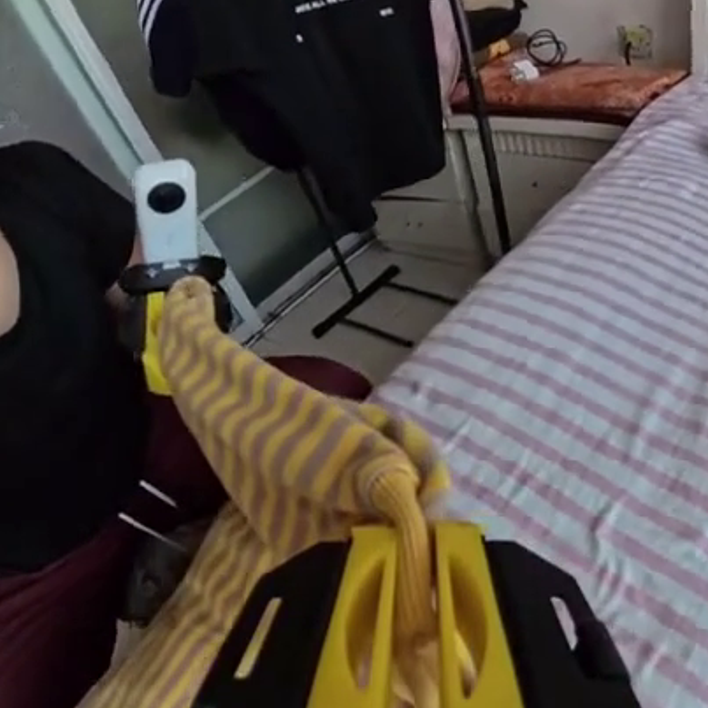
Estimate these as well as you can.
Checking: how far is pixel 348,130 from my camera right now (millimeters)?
1511 millimeters

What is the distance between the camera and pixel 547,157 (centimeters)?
166.9 centimeters

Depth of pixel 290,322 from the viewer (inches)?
102.1 inches

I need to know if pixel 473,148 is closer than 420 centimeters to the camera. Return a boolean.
True

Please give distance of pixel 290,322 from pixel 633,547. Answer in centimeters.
226.7 centimeters

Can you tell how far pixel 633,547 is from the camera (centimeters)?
44.6 centimeters

